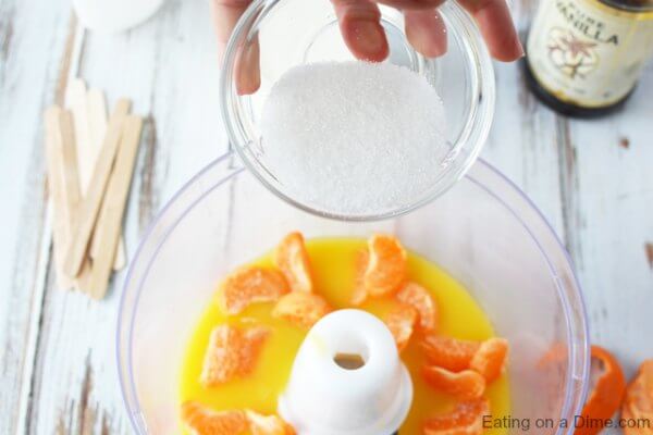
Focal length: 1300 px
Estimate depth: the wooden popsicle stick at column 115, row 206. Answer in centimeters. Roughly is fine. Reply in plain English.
74 centimetres.
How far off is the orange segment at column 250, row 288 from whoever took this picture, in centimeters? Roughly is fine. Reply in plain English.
Approximately 72 centimetres.
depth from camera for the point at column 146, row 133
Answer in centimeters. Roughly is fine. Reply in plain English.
Around 77 centimetres.
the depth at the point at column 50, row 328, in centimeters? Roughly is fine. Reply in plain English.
About 72 centimetres.
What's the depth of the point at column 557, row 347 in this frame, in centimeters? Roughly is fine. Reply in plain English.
70 centimetres from the camera.
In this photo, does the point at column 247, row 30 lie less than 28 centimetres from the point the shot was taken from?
No.
